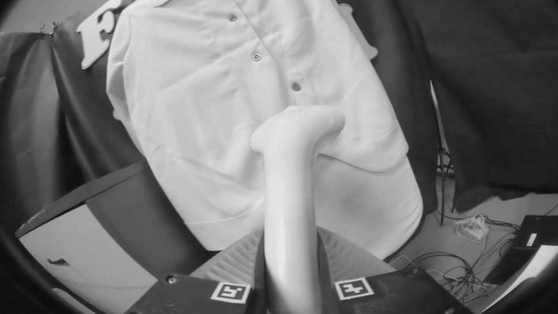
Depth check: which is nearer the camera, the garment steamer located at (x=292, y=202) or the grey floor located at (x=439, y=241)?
garment steamer
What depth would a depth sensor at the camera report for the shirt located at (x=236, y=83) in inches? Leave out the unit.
11.9
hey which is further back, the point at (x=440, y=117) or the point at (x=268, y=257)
point at (x=440, y=117)
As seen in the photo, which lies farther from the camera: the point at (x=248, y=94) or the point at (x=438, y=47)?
point at (x=438, y=47)
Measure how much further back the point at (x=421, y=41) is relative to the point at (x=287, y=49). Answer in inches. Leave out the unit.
12.8
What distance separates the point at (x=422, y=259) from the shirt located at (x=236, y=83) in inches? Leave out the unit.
58.5
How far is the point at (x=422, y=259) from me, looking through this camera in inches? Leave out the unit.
39.0
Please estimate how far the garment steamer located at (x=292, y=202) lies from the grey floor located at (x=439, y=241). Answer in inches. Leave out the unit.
59.1
